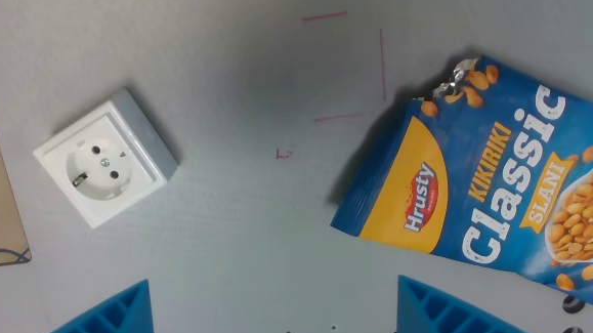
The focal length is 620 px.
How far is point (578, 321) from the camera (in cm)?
47.9
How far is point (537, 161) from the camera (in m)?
0.394
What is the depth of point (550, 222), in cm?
41.1
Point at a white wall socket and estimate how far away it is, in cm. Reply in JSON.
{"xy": [109, 160], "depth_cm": 39.3}
